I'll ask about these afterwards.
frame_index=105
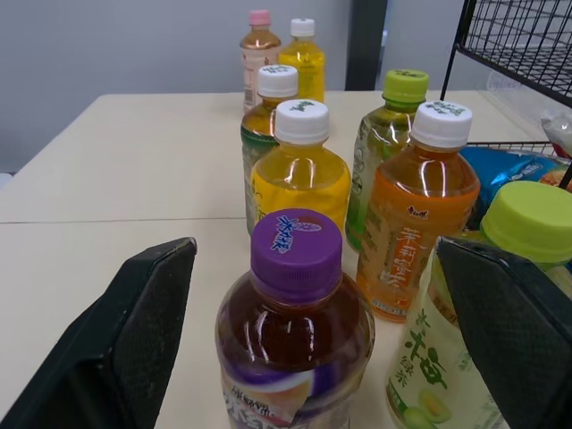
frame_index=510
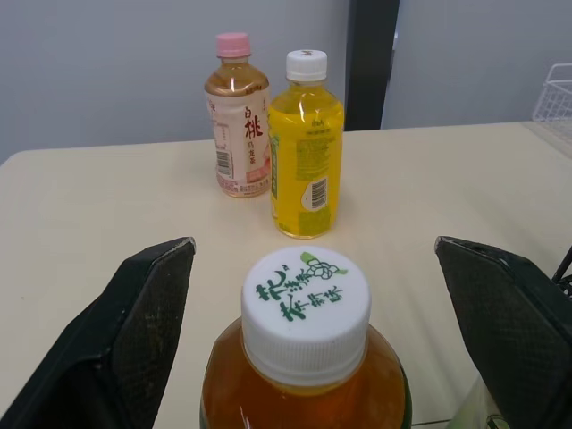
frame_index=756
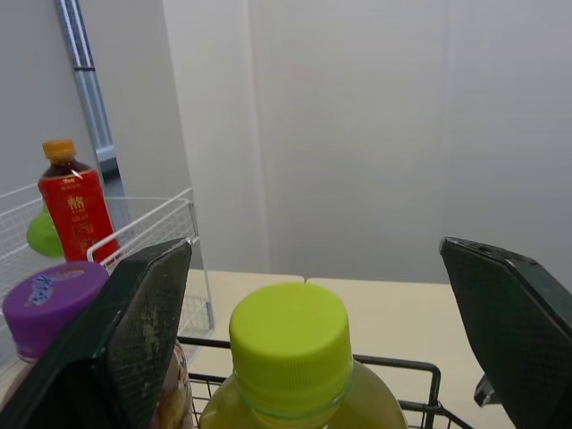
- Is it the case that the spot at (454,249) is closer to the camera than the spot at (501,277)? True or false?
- false
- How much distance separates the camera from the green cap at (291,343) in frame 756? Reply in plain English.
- Around 7.7 centimetres.
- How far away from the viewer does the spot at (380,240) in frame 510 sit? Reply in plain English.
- It's about 31.7 centimetres away.
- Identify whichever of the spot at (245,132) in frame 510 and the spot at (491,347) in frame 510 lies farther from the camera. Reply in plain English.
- Probably the spot at (245,132) in frame 510.
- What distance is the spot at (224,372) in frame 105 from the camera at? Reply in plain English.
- Around 13.7 centimetres.
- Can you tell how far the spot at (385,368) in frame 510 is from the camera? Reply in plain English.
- The depth is 8.6 centimetres.
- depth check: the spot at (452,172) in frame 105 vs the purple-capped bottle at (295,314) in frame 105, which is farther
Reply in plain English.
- Farther: the spot at (452,172) in frame 105
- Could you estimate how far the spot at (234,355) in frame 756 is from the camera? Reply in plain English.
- I'd say 8.2 centimetres.
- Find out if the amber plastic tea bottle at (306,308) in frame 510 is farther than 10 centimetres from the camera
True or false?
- false
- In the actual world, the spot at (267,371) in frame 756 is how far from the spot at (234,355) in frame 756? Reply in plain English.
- roughly 1.0 centimetres
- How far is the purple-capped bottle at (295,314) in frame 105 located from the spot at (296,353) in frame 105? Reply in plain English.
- Looks like 1.3 centimetres.
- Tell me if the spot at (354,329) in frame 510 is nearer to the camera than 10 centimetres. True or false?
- true
